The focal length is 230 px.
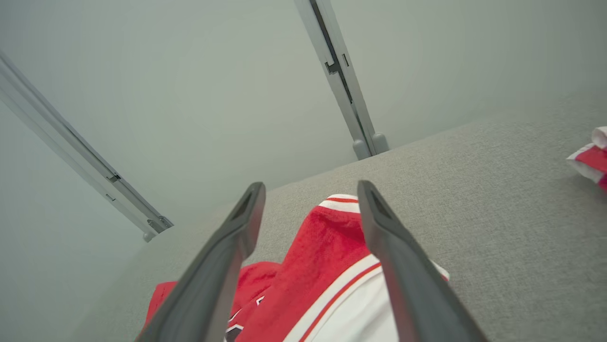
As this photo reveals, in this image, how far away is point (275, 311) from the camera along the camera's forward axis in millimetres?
208

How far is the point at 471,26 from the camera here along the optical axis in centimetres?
56.5

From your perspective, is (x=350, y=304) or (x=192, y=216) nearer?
(x=350, y=304)

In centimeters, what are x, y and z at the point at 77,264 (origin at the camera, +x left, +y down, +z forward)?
(74.6, 31.2, 73.5)

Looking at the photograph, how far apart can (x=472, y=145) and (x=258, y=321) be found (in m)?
0.355

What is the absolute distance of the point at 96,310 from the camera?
17.63 inches

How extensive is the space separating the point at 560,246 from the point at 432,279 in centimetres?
21.5

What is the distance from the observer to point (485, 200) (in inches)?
9.68

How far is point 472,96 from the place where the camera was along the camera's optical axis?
0.655 m

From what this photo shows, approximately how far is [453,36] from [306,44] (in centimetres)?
38.4

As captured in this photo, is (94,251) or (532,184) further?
(94,251)

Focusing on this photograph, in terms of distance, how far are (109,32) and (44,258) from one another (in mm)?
724

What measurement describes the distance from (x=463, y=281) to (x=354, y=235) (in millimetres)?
99

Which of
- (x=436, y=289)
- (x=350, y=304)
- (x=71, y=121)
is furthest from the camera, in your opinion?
(x=71, y=121)

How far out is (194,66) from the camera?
725 mm

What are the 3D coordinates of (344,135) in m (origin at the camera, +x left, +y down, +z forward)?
(-0.143, -0.119, 0.787)

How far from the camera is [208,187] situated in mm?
987

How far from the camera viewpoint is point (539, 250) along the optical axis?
0.612 feet

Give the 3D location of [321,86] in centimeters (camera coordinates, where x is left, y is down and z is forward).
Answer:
(-5.7, -25.6, 70.9)

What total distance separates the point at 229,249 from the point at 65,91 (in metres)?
1.183

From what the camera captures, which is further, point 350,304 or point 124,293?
point 124,293

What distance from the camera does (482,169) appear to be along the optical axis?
281mm

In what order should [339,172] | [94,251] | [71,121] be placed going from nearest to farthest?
[339,172], [94,251], [71,121]
